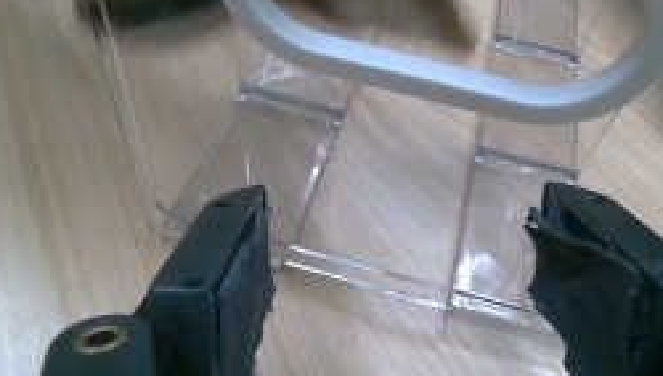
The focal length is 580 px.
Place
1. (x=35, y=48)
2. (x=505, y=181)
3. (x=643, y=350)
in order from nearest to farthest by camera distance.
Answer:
(x=643, y=350) → (x=505, y=181) → (x=35, y=48)

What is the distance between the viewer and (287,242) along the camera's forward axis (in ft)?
0.655

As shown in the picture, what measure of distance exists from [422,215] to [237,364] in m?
0.142

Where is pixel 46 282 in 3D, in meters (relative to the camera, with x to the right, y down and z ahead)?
(-0.089, 0.030, 0.184)

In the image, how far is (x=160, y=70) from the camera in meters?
0.250

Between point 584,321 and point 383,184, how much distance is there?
0.138 m

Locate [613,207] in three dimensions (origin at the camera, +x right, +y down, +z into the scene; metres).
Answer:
(0.044, 0.003, 0.088)

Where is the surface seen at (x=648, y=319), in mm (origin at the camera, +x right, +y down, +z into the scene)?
(40, 16, 70)

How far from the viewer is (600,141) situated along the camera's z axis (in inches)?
9.55

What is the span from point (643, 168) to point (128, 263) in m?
0.204

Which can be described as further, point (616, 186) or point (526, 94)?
point (616, 186)

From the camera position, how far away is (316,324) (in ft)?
0.594

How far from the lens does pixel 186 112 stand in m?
0.236

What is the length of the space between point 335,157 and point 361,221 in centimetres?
3.1

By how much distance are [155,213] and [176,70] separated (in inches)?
2.99

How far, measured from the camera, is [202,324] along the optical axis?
69 mm

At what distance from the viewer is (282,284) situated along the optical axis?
18.9cm

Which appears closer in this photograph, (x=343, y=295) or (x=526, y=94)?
(x=526, y=94)

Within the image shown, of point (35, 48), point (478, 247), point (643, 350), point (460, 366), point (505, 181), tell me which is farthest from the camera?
point (35, 48)

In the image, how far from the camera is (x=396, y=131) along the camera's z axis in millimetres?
237

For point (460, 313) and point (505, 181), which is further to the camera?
point (505, 181)

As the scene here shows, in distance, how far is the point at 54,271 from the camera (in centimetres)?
18.7
